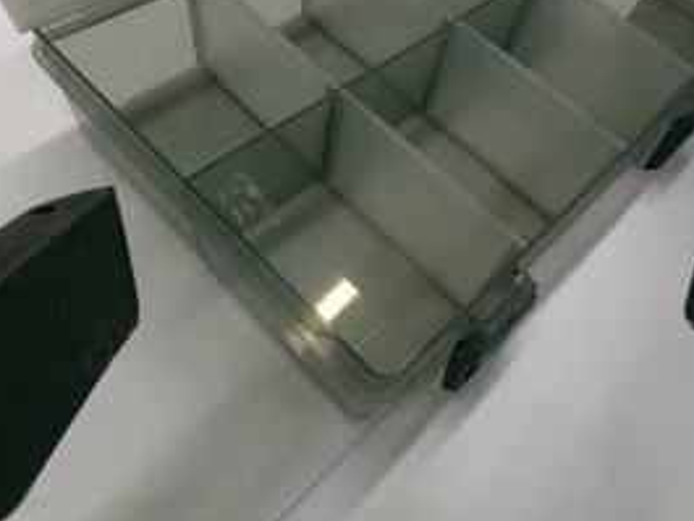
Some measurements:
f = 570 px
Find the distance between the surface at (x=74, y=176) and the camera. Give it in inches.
6.9
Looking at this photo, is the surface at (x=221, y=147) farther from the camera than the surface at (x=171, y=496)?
Yes
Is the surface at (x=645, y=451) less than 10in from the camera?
Yes
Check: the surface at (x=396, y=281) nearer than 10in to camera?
Yes
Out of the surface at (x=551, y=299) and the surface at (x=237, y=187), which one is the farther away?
surface at (x=551, y=299)
